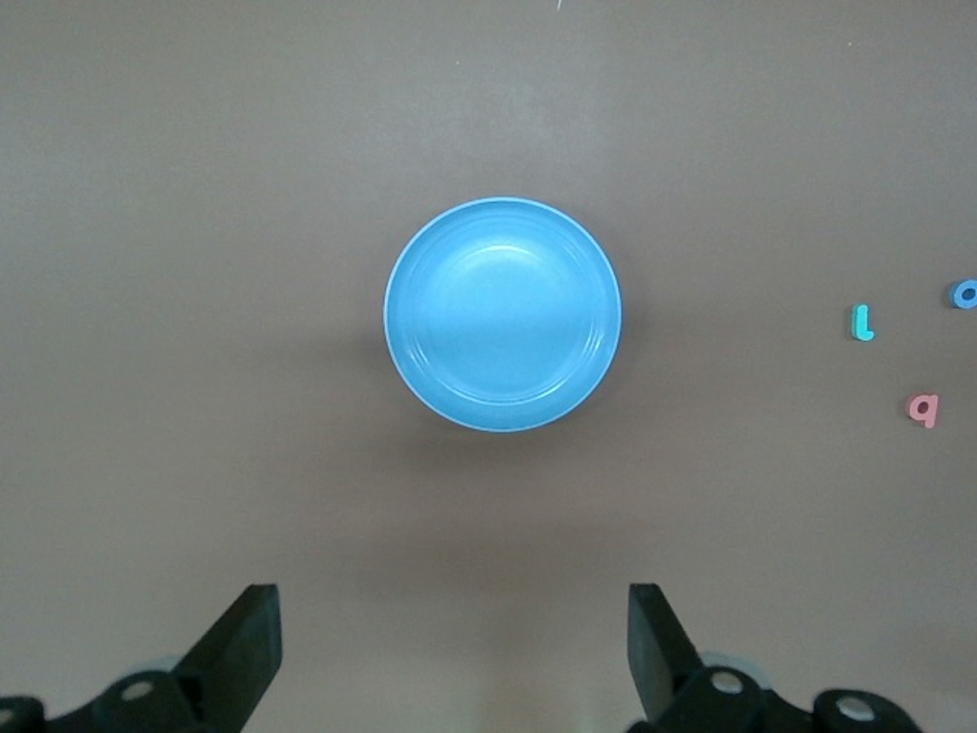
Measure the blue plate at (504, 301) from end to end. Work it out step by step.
Actual span ~ 19.6 cm
Endpoints: (385, 315), (620, 315)
Span in the image = 620 - 385 = 235 px
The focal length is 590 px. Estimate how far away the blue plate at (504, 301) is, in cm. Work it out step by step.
Depth = focal length * actual span / span in the image = 590 * 19.6 / 235 = 49.2 cm
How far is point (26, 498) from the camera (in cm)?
55.3
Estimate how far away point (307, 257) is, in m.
0.500
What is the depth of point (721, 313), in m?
0.515
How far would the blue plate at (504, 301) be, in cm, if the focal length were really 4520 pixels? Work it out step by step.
Depth = focal length * actual span / span in the image = 4520 * 19.6 / 235 = 377.0 cm
